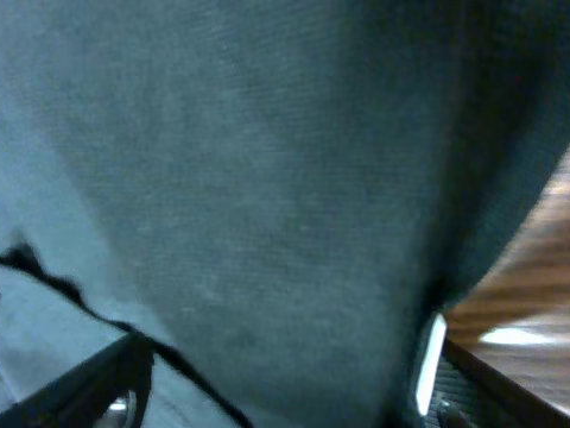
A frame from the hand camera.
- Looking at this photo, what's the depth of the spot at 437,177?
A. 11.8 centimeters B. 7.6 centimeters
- B. 7.6 centimeters
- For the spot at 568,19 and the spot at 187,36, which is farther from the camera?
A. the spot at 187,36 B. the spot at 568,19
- A. the spot at 187,36
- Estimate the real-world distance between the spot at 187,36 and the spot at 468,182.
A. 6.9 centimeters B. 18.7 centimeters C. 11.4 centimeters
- A. 6.9 centimeters
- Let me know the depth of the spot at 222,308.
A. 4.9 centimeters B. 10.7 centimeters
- B. 10.7 centimeters
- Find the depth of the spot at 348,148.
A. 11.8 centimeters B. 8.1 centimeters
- B. 8.1 centimeters
